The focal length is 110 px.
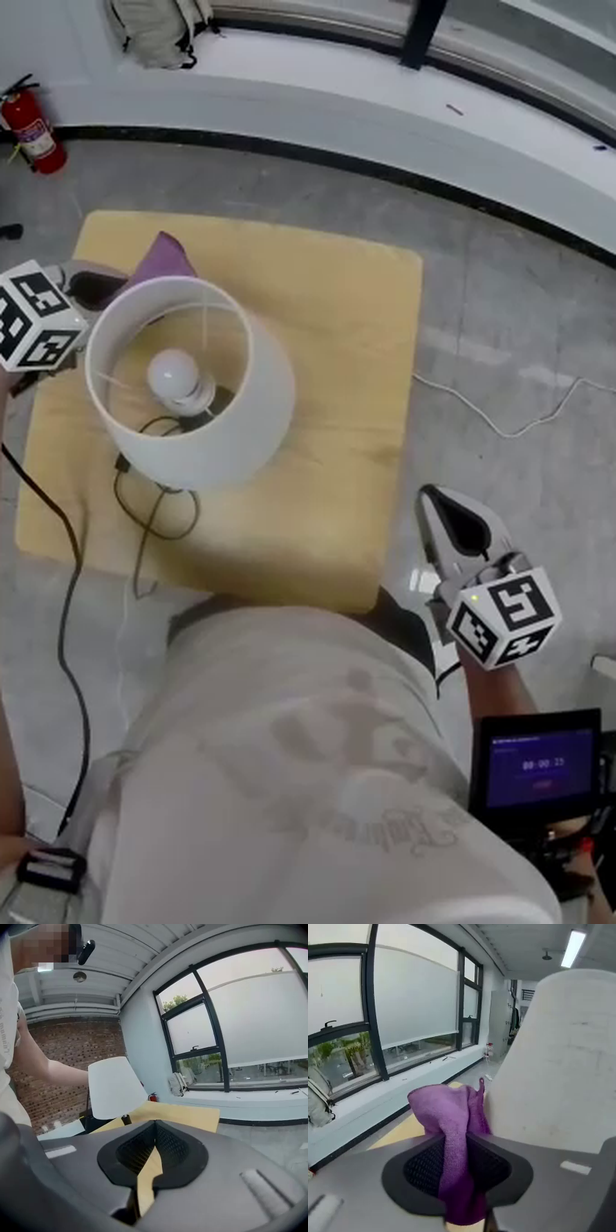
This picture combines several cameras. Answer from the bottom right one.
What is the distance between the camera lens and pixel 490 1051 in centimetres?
286.7

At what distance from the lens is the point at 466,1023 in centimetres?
245.9

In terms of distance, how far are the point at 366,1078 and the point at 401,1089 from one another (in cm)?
49.5

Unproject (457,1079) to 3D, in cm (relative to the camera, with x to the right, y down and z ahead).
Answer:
(-9.0, 2.1, 209.2)

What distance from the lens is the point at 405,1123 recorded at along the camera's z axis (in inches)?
13.31

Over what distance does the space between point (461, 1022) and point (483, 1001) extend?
3.466 ft

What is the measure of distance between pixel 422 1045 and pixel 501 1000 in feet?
7.211

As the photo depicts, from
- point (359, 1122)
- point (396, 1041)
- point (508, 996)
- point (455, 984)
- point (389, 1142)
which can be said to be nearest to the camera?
point (389, 1142)

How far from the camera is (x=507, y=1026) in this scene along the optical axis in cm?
276.1

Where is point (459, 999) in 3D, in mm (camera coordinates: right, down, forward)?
(-29, -1538, 1904)

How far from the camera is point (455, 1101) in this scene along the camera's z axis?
0.379 ft

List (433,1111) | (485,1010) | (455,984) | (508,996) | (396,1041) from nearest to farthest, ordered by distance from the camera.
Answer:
(433,1111) < (396,1041) < (455,984) < (508,996) < (485,1010)

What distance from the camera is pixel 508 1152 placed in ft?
0.215

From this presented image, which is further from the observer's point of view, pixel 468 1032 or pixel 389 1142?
pixel 468 1032

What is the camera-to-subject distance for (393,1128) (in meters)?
1.057

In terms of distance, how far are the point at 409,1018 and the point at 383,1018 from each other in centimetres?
35.3

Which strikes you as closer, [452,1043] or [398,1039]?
[398,1039]

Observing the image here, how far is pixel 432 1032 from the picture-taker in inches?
66.20

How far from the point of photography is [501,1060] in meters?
3.065

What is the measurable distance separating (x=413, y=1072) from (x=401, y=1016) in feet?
2.442

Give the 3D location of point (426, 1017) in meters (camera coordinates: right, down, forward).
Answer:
(-0.522, -0.912, 1.478)

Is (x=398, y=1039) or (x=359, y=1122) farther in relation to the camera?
(x=398, y=1039)

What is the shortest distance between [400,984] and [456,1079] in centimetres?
171.1
